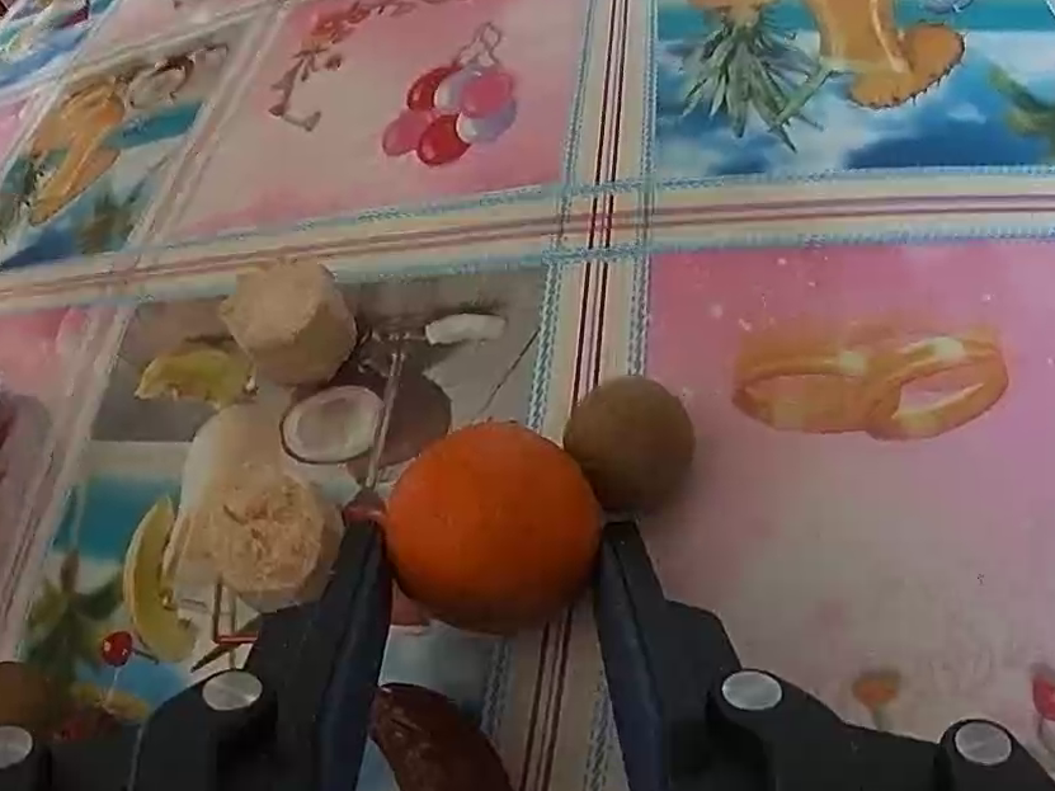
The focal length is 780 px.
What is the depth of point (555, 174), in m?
0.183
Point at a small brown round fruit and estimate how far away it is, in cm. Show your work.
Location: (630, 436)
Edges: (598, 386), (671, 499)
Span in pixels = √((671 − 598)² + (499 − 386)²) = 135 px
Real span ≈ 2.3 cm
Depth = focal length × real span / span in pixels = 780 × 2.3 / 135 = 13.3 cm
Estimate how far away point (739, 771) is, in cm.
6.7
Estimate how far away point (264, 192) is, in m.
0.218
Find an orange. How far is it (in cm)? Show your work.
Location: (489, 516)
Edges: (396, 569), (589, 489)
Span in pixels = √((589 − 396)² + (569 − 489)²) = 209 px
Real span ≈ 3.0 cm
Depth = focal length × real span / span in pixels = 780 × 3.0 / 209 = 11.2 cm
